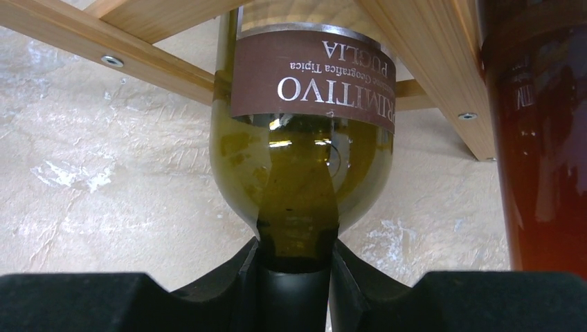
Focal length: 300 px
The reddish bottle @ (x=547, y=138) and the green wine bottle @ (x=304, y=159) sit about 6.8 centimeters from each other.
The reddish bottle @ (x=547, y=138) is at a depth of 8.2 centimeters.
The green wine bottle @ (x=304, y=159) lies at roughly 9.6 centimeters from the camera.
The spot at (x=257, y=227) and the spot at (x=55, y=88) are 17.9 centimeters apart.
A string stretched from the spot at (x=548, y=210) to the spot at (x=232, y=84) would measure 10.0 centimeters.
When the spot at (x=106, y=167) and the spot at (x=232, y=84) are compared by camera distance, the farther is the spot at (x=106, y=167).
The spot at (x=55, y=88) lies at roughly 19.0 centimeters from the camera.
